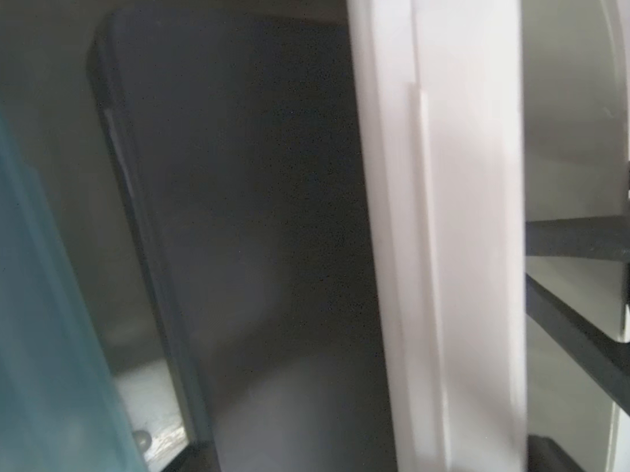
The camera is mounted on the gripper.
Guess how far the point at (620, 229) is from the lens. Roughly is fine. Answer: 115mm
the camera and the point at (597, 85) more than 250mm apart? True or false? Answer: False
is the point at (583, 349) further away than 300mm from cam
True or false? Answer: False
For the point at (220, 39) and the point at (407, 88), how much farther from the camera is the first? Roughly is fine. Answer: 25mm
